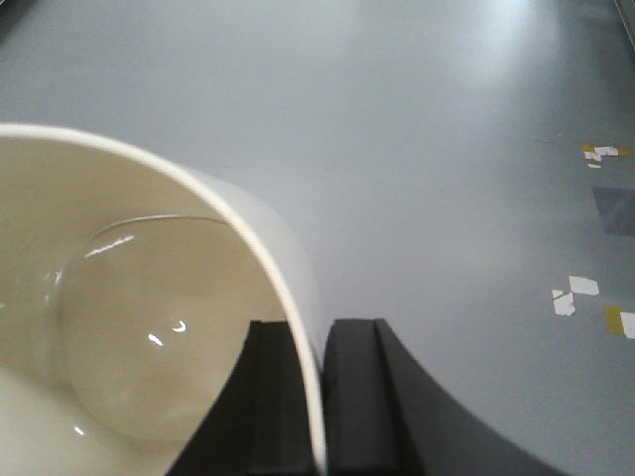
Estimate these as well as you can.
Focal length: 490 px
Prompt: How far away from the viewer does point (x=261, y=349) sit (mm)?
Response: 102

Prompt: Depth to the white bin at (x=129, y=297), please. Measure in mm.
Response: 178

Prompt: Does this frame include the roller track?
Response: no

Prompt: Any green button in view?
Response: no

